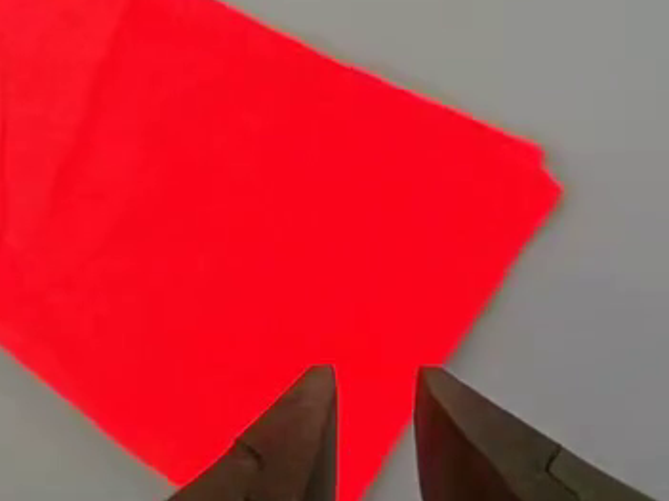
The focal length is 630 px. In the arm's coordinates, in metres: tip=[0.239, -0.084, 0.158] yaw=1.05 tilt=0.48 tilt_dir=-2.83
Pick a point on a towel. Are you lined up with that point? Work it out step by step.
Towel: pixel (130, 204)
Where the gripper would land: (490, 313)
Offset right in the image ≈ -0.176 m
Offset up in the image ≈ 0.049 m
Image right, in the arm's axes = (cos(yaw), sin(yaw)) = (cos(1.05), sin(1.05)) = (0.498, 0.867)
Image up, in the arm's axes = (-sin(yaw), cos(yaw)) = (-0.867, 0.498)
Move = offset right · image right + offset up · image up = -0.176 · (0.498, 0.867) + 0.049 · (-0.867, 0.498) = (-0.130, -0.128) m
New position = tip + move = (0.239, -0.084) + (-0.130, -0.128) = (0.109, -0.212) m
Distance to move = √((-0.130)² + (-0.128)²) = 0.182 m
Lined up (within 0.02 m)? 0.182 ≥ 0.02, so no
